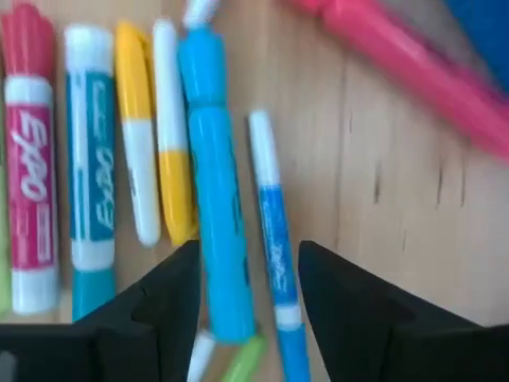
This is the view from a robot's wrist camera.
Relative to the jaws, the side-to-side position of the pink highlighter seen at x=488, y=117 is 9.0 cm right.
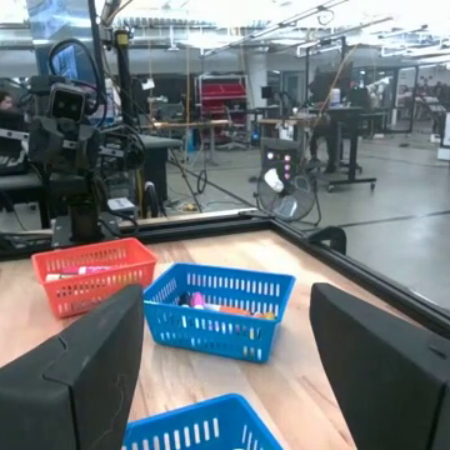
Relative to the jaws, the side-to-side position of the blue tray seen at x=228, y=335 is 2.8 cm right.
